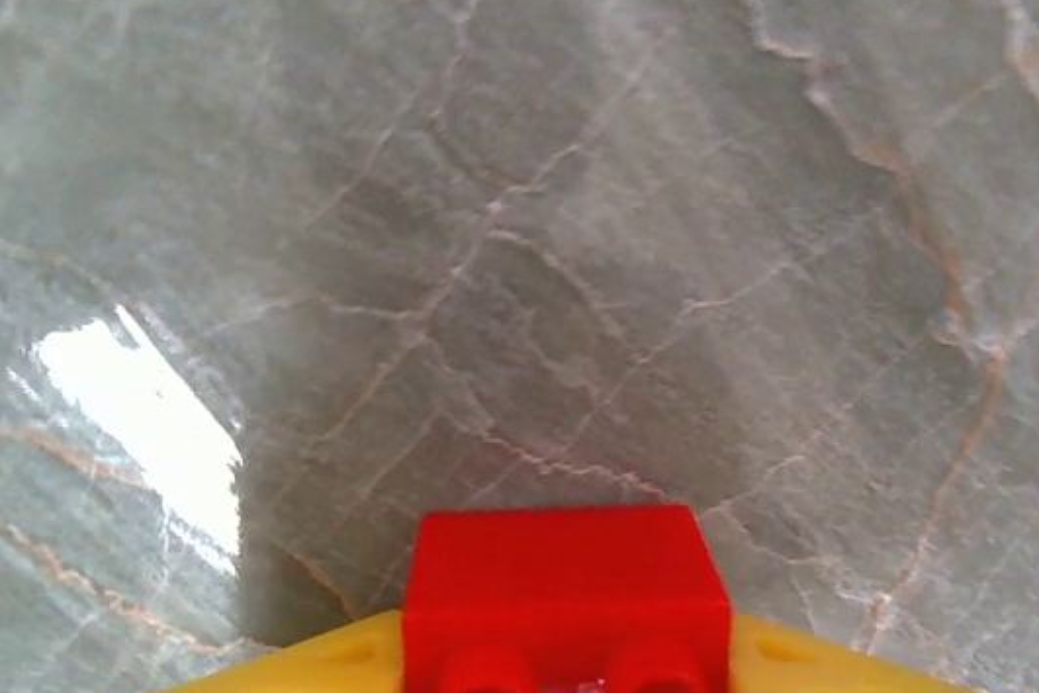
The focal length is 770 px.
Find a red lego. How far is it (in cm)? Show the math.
Pixel: (566, 633)
Edges: (406, 670), (726, 670)
Size in pixels = 726 - 406 = 320 px
Real size: about 3.2 cm
Distance from the camera = focal length * real size / size in pixels = 770 * 3.2 / 320 = 7.7 cm
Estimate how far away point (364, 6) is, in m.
0.072
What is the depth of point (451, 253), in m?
0.080
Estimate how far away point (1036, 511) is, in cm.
10.1
